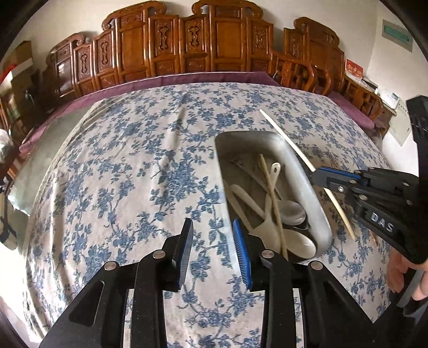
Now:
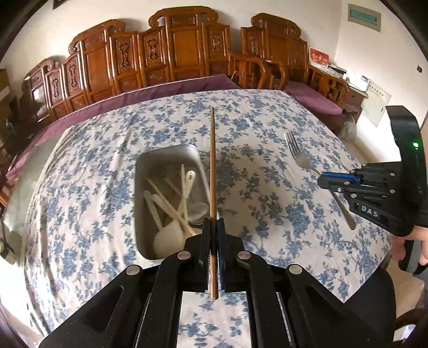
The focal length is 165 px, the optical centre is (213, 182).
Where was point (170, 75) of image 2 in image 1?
[210, 65]
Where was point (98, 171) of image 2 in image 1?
[144, 148]
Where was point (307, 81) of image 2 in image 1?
[342, 91]
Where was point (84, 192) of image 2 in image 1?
[125, 171]
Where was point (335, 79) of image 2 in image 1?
[369, 92]
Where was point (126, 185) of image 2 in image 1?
[189, 170]
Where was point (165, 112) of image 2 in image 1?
[222, 96]
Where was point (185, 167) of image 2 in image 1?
[264, 158]
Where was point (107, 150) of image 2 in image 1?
[155, 126]
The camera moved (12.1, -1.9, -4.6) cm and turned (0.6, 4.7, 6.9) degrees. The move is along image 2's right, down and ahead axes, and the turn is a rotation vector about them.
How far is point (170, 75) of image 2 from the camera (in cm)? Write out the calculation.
Match in image 1: (210, 65)
Lens distortion: too large to triangulate
Depth ≈ 101.8 cm
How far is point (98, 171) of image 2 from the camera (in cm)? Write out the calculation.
Match in image 1: (144, 148)
Lens distortion: too large to triangulate
Depth ≈ 34.4 cm
